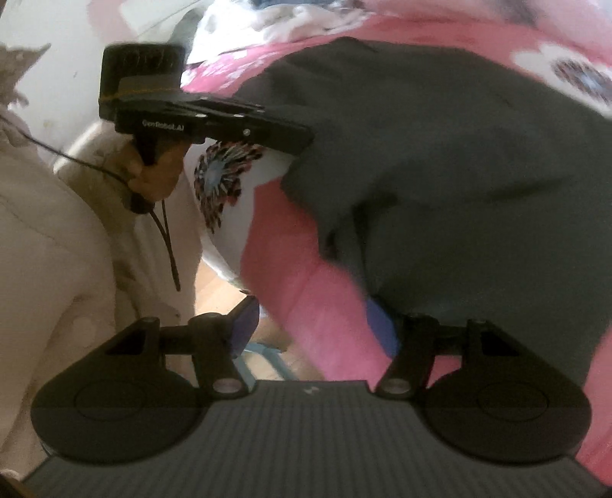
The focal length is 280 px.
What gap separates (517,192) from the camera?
17.1 centimetres

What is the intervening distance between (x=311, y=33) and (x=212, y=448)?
71.3cm

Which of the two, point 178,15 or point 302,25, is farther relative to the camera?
point 178,15

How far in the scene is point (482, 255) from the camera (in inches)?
6.26

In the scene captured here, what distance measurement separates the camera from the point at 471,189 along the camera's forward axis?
7.20 inches

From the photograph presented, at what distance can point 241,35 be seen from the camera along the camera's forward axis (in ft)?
1.809

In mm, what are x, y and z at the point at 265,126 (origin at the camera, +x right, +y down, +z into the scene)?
(-36, -88, 210)

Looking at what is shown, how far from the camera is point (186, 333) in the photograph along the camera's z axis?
0.265ft

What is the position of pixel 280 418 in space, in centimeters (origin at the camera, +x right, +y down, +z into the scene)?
(-0.6, 3.5, 4.8)

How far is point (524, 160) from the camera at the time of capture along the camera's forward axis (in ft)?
0.593

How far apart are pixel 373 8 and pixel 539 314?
2.181ft

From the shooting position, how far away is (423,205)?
0.618 feet

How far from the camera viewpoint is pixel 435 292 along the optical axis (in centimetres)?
15.9

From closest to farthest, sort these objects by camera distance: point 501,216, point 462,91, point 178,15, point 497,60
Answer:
point 501,216
point 462,91
point 497,60
point 178,15

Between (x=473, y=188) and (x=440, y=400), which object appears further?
(x=473, y=188)

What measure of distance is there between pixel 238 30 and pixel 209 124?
54.8 cm

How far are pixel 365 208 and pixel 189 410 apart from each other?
0.176 m

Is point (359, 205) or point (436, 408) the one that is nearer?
point (436, 408)

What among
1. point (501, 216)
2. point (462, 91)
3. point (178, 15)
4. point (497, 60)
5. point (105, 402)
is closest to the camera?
point (105, 402)

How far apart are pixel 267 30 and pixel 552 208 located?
0.665m

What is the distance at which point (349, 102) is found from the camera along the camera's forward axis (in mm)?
289

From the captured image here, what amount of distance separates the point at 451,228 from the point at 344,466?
17.0 cm

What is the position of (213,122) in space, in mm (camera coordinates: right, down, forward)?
(-75, -89, 196)
